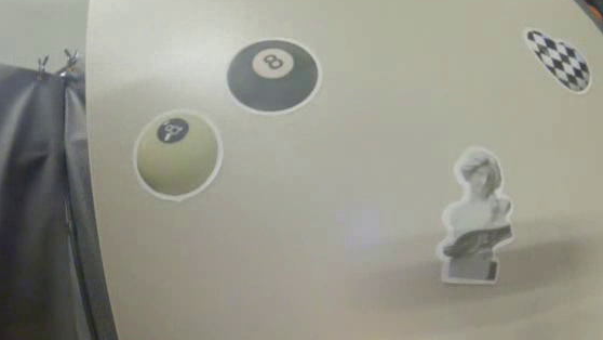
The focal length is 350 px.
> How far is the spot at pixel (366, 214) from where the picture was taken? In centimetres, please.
It's 13.0 centimetres away.
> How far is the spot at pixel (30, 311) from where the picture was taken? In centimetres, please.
It's 47.6 centimetres away.
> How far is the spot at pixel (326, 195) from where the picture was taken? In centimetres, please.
It's 13.1 centimetres away.
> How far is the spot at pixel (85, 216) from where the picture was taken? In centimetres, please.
It's 59.7 centimetres away.
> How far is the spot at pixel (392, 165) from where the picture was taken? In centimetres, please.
It's 13.3 centimetres away.
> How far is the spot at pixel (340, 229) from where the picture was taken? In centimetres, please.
It's 12.9 centimetres away.
